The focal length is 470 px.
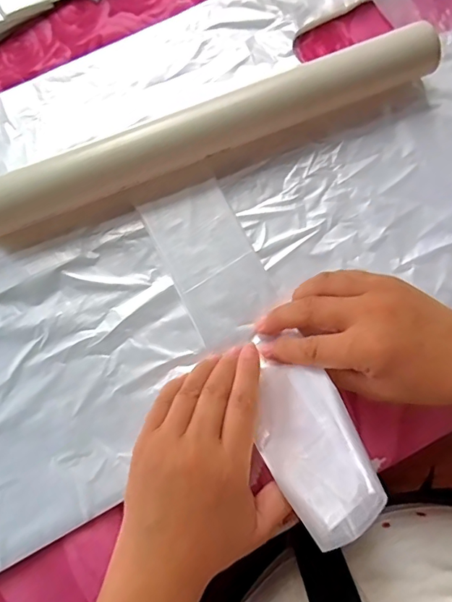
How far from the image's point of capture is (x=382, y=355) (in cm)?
27.5

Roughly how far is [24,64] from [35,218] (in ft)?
0.464

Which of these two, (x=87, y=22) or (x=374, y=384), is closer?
(x=374, y=384)

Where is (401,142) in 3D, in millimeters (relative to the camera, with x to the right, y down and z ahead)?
(133, -121, 357)

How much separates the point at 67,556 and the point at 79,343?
13.3cm

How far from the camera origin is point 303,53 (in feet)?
1.209

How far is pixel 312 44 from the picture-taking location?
14.54 inches

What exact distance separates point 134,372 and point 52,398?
2.27 inches

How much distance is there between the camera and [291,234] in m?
0.345

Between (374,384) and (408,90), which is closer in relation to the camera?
(374,384)

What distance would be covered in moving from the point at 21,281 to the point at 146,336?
0.098 meters

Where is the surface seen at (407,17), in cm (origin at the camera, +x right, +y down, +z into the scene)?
(13.8, -21.7, 35.0)

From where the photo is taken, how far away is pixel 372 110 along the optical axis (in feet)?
1.171

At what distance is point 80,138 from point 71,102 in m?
0.034

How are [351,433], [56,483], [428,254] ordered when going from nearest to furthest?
[351,433], [56,483], [428,254]

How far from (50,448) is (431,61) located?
0.378 meters

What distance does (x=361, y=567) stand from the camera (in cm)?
33.4

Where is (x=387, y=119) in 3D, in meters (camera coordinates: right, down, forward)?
(0.124, -0.140, 0.358)

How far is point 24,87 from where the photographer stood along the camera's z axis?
0.348 meters

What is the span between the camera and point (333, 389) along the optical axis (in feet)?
0.941

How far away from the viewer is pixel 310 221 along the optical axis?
347mm

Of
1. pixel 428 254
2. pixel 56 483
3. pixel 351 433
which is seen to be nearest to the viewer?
pixel 351 433
